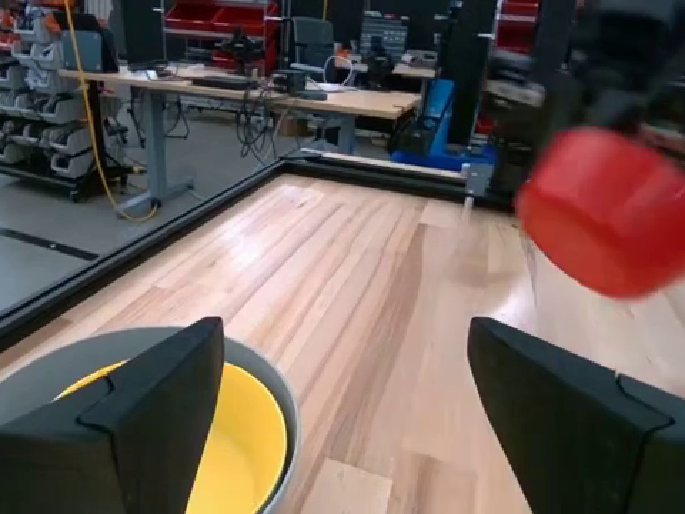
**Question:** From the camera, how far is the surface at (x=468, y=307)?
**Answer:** around 45.3 cm

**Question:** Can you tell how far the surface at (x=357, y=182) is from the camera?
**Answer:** around 78.8 cm

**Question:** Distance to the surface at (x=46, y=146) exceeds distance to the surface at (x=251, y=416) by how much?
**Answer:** around 247.2 cm

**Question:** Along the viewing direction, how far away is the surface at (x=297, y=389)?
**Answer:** around 32.2 cm

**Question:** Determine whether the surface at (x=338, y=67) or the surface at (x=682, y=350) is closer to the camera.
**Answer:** the surface at (x=682, y=350)

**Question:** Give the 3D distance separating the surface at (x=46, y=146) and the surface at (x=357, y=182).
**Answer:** around 274.0 cm

